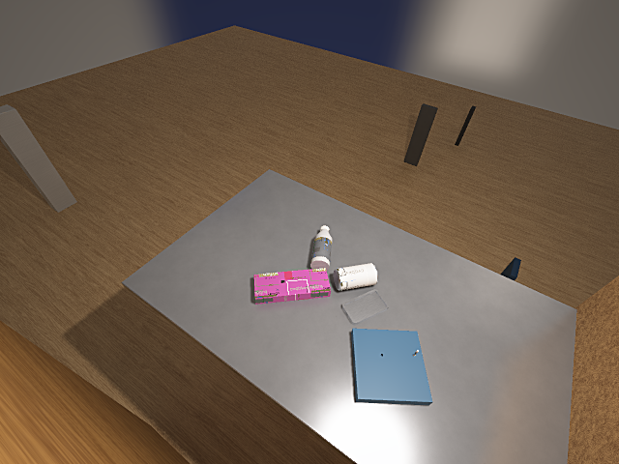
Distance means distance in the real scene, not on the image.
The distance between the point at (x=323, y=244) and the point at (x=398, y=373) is 0.421 m.
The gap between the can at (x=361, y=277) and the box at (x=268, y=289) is 0.020 m.
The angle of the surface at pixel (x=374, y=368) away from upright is 90°.
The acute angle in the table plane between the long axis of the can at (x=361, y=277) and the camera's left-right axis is 13°.
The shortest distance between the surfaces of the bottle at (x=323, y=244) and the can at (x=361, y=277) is 0.020 m.
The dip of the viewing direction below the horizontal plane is 47°.
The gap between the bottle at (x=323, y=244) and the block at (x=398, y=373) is 0.203 m.
